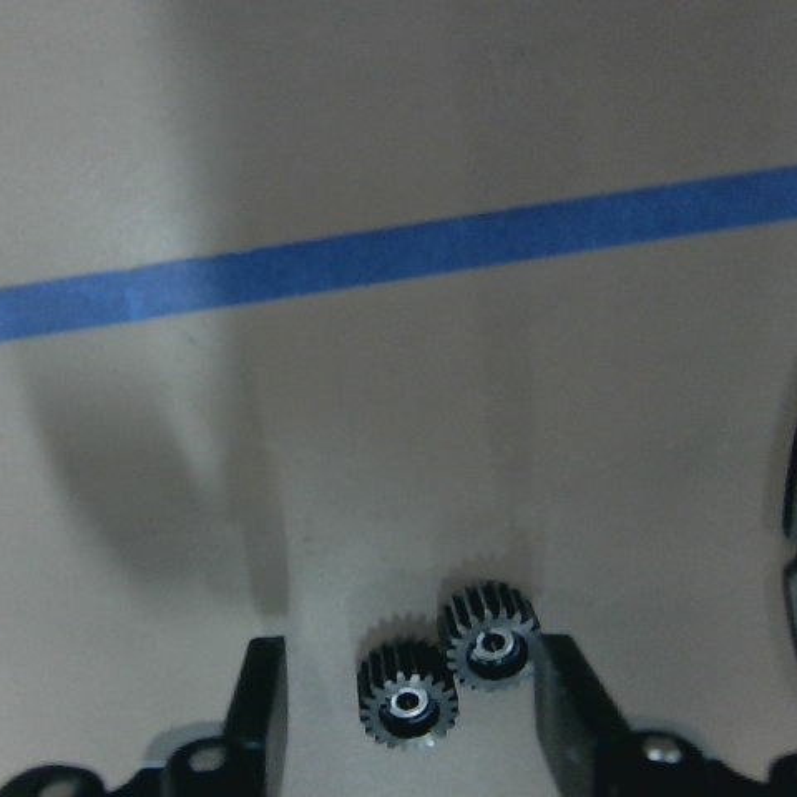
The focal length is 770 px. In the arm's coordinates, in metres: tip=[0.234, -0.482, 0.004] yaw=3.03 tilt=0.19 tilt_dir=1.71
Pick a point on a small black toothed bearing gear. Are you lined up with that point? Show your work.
Small black toothed bearing gear: pixel (405, 689)
Spot straight below the gripper: (407, 665)
Error right in the image ≈ 0.000 m
Error up in the image ≈ -0.007 m
Image right, in the arm's axes = (cos(yaw), sin(yaw)) = (cos(3.03), sin(3.03)) = (-0.994, 0.111)
Image up, in the arm's axes = (-sin(yaw), cos(yaw)) = (-0.111, -0.994)
Move = error right × image right + error up × image up = 0.000 × (-0.994, 0.111) + (-0.007) × (-0.111, -0.994) = (0.001, 0.007) m
Goal = tip + move = (0.234, -0.482) + (0.001, 0.007) = (0.235, -0.475) m
Distance to move = √(0.001² + 0.007²) = 0.007 m
Lined up (within 0.02 m)? 0.007 < 0.02, so yes
